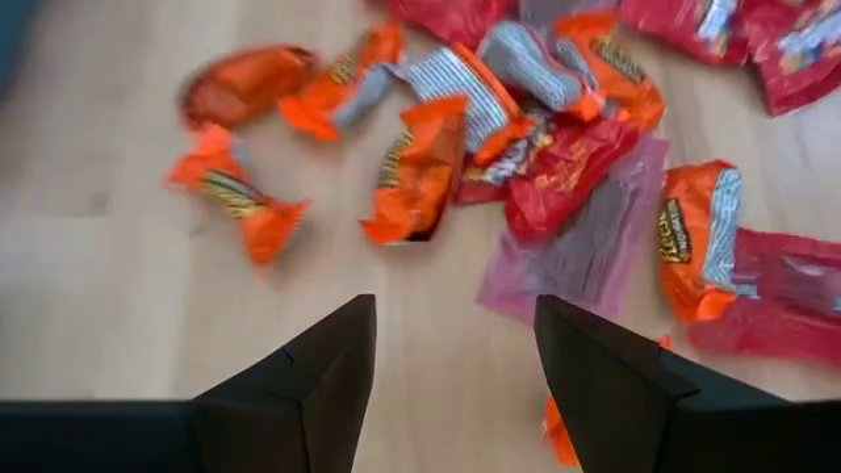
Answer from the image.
If this photo were printed on thin paper and viewed through the back against a light, would the orange packet at pixel (418,171) appear to the right or left of the red wrapper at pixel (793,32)?
Answer: right
Is the strip of image to the left of the red wrapper narrower than the strip to its right?
Answer: no
Is it untrue that the red packet at pixel (570,164) is not right of the orange packet at pixel (418,171)?
Answer: yes
If the camera had to dodge the red packet at pixel (570,164), which way should it dodge, left or right?
Answer: left
